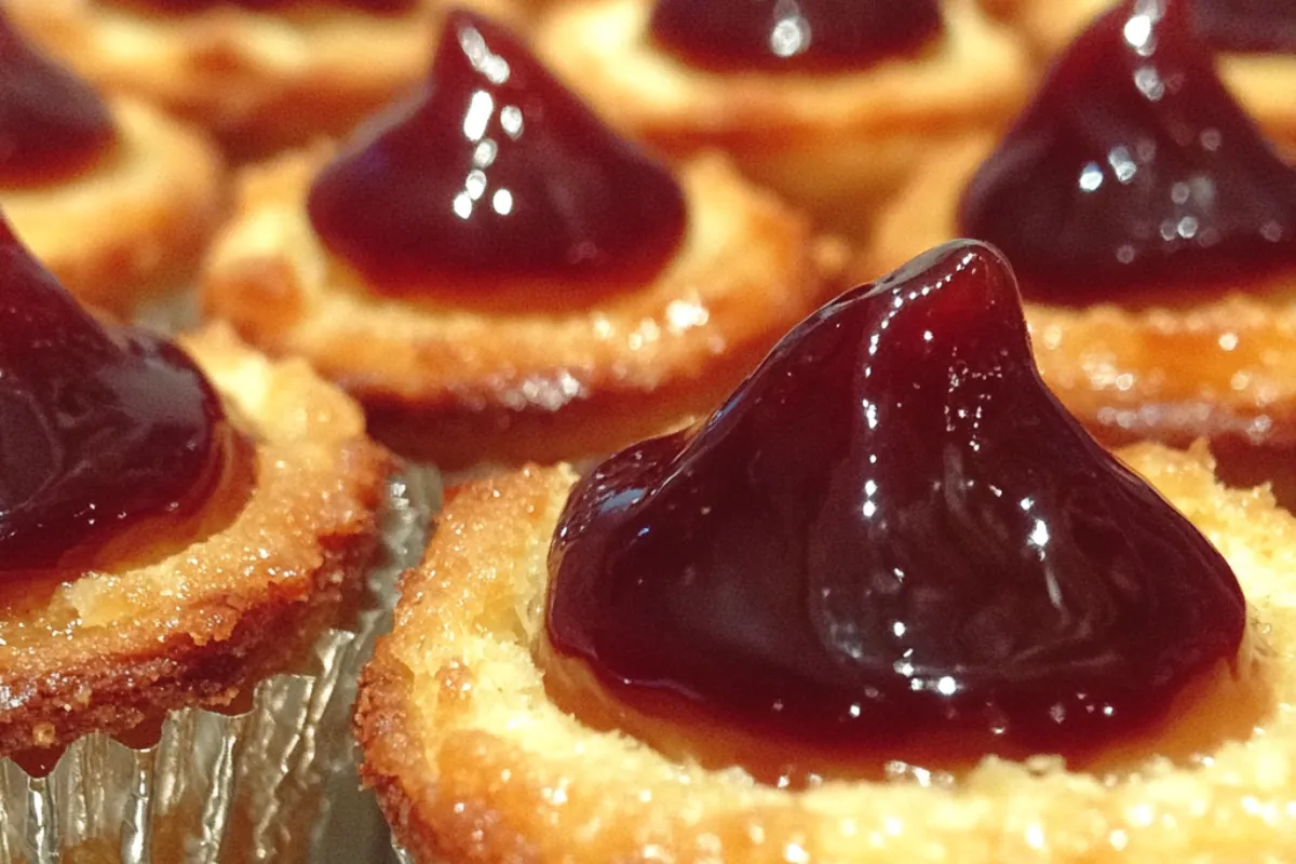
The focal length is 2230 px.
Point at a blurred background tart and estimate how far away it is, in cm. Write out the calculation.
Pixel: (508, 266)
Edges: (218, 240), (819, 297)
Size in pixels = sqrt((819 - 218)^2 + (297 - 240)^2) = 604 px
Physical size: about 5.8 cm
Distance = focal length * physical size / size in pixels = 2230 * 5.8 / 604 = 21.4 cm
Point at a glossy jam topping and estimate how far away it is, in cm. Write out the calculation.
Pixel: (894, 547)
Edges: (557, 531), (1231, 572)
Size in pixels = sqrt((1231 - 557)^2 + (572 - 531)^2) = 675 px
Physical size: about 4.8 cm
Distance = focal length * physical size / size in pixels = 2230 * 4.8 / 675 = 15.9 cm
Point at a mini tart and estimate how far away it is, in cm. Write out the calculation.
Pixel: (513, 335)
Edges: (207, 313), (824, 298)
Size in pixels = sqrt((824 - 207)^2 + (313 - 298)^2) = 617 px
Physical size: about 5.9 cm
Distance = focal length * physical size / size in pixels = 2230 * 5.9 / 617 = 21.3 cm
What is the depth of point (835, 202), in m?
0.26
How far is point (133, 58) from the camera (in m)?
0.27
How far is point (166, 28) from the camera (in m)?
0.28
